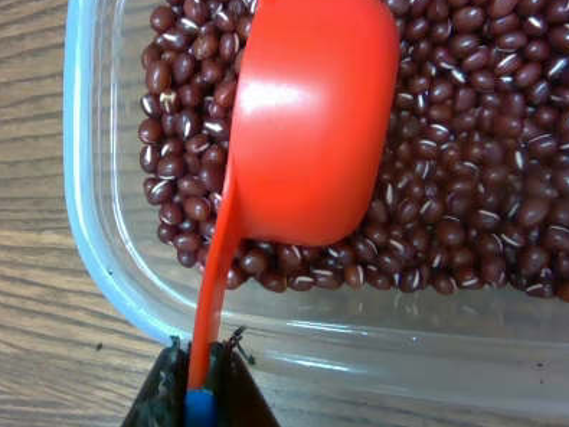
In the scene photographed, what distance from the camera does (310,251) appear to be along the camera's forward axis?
130mm

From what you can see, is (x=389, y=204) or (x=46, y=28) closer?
(x=389, y=204)

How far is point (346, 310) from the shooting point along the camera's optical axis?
16.4cm

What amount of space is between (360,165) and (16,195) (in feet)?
0.533

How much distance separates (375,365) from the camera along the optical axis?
0.096 metres

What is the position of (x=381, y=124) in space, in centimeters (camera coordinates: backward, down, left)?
(-9.9, -1.8, -1.9)

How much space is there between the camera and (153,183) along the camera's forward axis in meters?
0.125

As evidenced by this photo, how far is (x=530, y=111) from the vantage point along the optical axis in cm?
13.2

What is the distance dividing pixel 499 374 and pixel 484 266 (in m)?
0.040

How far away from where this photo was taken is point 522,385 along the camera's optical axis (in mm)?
90

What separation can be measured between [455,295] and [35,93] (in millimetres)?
182

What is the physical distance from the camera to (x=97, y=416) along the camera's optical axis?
0.605 feet

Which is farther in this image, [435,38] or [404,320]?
[404,320]

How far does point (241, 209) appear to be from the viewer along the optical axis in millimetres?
99

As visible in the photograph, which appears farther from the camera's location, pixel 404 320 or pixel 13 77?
pixel 13 77

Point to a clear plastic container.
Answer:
(95, 234)

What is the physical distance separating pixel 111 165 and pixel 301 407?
110 millimetres

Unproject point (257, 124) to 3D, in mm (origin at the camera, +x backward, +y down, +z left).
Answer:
(-93, -18, 6)

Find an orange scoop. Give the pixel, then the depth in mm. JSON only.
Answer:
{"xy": [311, 117], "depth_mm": 93}
